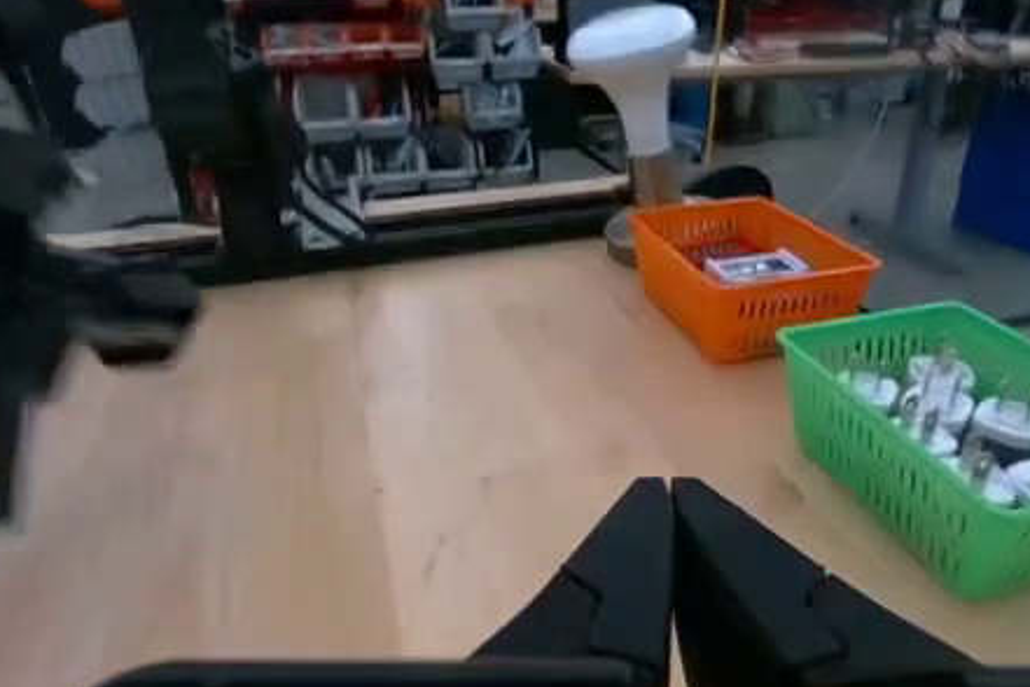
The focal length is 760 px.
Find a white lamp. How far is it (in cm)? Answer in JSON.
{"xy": [627, 47], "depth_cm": 52.6}
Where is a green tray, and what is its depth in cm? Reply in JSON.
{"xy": [991, 547], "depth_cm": 27.2}
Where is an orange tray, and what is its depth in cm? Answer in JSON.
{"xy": [732, 316], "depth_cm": 44.4}
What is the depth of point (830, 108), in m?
4.83
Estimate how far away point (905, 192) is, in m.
3.02
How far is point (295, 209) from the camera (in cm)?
59.8
